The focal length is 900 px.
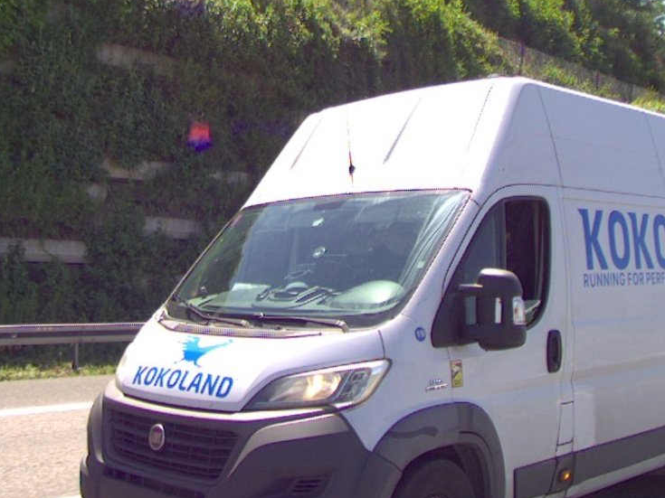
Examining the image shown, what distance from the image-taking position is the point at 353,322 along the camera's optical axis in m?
4.72

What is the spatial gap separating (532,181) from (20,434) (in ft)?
17.9

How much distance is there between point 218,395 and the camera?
4.83 m

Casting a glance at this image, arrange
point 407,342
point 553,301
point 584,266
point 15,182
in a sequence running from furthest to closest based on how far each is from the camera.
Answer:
1. point 15,182
2. point 584,266
3. point 553,301
4. point 407,342

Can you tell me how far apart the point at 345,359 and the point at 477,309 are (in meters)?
0.70

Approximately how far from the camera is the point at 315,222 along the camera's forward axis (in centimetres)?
603

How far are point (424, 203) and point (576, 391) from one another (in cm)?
131

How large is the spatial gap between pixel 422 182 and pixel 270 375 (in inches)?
61.1

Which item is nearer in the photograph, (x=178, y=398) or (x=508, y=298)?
(x=508, y=298)

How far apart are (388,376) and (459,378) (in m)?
0.33

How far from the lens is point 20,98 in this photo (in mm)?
17351

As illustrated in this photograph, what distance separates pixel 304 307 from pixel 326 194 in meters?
1.12

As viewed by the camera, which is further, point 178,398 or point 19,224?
point 19,224

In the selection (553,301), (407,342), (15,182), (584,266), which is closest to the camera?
(407,342)

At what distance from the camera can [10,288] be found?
1638cm

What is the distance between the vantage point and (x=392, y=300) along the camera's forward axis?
187 inches

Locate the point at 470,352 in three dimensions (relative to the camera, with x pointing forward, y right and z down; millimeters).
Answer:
(4495, 660, 490)

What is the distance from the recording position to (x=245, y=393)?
4.77 metres

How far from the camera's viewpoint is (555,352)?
4.97 m

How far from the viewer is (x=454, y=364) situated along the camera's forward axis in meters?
4.41

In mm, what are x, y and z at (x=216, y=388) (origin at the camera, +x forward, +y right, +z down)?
(4858, -636, 736)

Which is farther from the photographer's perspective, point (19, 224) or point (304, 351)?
point (19, 224)

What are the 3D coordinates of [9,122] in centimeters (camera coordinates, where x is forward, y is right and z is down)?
(1717, -637, -243)
